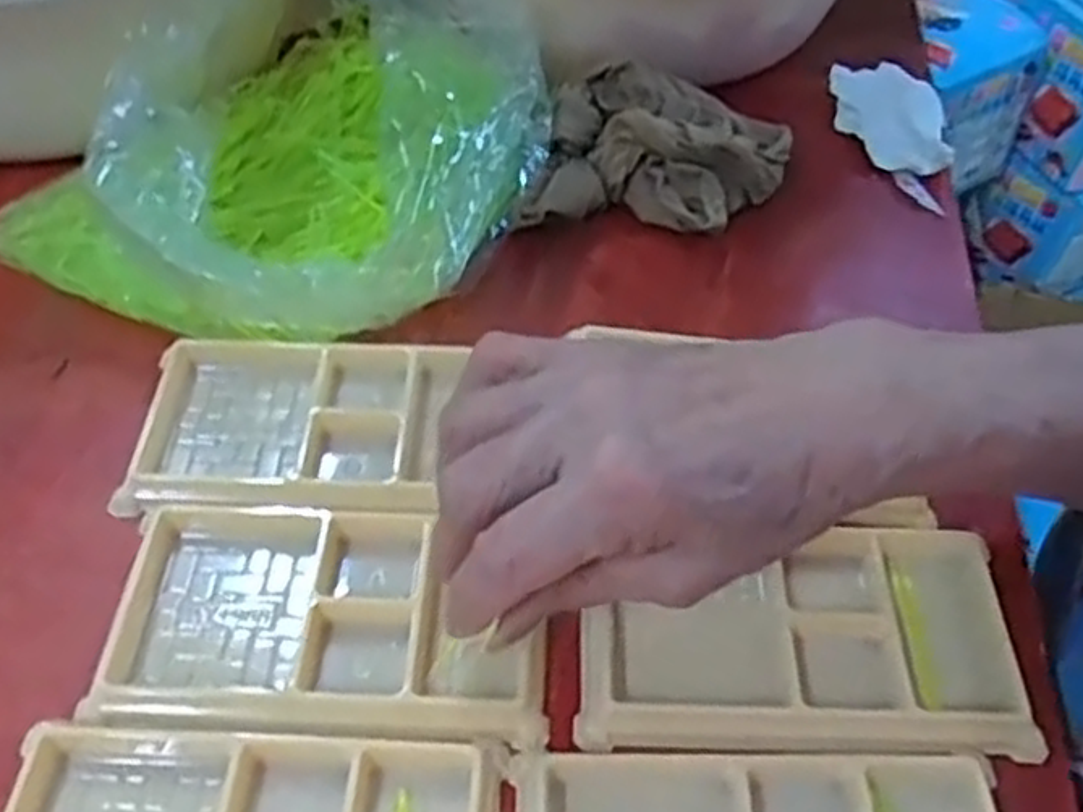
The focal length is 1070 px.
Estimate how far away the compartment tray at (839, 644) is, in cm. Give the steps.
Edge pixels: (580, 638), (1015, 650)
Actual size: about 13.8 cm
Apparent size = sqrt((1015 - 580)^2 + (650 - 638)^2) = 435 px
Depth = focal length * actual size / apparent size = 1070 * 13.8 / 435 = 33.9 cm
